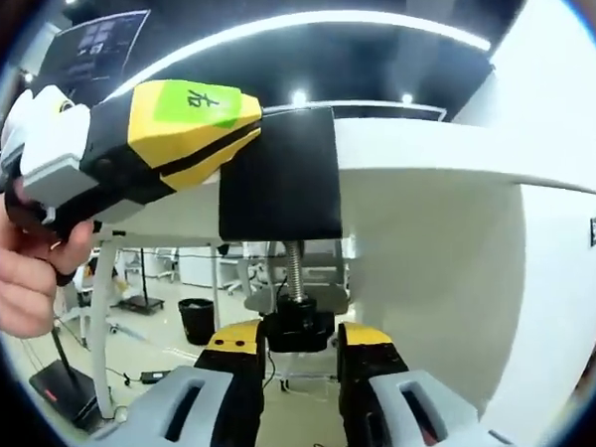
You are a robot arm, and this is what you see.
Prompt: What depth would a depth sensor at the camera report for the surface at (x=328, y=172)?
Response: roughly 7 cm

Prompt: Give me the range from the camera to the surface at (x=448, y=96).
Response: roughly 250 cm

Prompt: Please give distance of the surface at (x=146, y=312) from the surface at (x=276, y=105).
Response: roughly 334 cm

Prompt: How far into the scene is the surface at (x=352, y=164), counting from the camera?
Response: roughly 8 cm

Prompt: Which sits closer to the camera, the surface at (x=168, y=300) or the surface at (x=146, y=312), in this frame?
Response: the surface at (x=146, y=312)

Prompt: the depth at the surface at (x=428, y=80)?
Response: roughly 225 cm

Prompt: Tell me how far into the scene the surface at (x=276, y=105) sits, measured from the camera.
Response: roughly 305 cm

